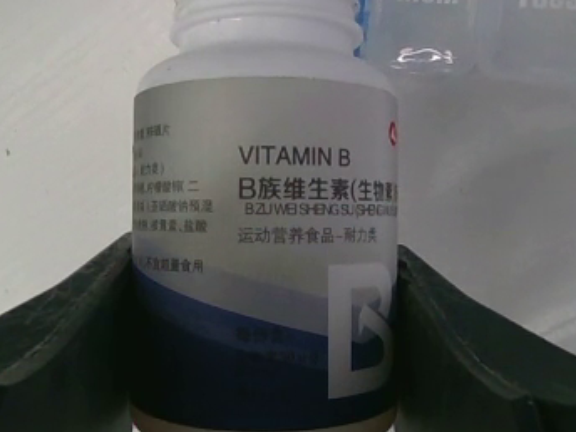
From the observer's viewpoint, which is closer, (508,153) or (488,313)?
(488,313)

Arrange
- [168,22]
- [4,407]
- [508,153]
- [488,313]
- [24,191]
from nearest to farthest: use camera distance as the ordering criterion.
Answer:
[4,407] < [488,313] < [508,153] < [168,22] < [24,191]

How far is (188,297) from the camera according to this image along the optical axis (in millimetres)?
105

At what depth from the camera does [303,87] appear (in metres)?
0.104

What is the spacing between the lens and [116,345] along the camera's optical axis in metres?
0.118

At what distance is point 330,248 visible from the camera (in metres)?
0.105

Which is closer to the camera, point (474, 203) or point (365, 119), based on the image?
point (365, 119)

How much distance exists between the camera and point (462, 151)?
182mm

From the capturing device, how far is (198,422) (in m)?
0.104

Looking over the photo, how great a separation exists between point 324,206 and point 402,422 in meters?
0.045

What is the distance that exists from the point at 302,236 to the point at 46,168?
142mm

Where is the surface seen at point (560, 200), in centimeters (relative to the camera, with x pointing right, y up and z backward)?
(7.3, 0.4, -17.8)

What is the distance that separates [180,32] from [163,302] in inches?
1.91

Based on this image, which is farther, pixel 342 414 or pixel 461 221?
pixel 461 221

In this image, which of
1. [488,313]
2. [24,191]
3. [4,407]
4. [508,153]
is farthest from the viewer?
[24,191]

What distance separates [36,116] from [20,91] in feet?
0.033

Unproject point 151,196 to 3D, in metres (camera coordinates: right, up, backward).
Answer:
(-0.023, 0.003, -0.111)

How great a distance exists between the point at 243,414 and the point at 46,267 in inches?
5.59

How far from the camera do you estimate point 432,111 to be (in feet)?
0.600

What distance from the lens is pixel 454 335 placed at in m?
0.092

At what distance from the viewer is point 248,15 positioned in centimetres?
11.0

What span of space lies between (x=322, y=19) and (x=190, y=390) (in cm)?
6.6

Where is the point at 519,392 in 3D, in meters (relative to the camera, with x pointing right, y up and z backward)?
(0.023, -0.018, -0.067)
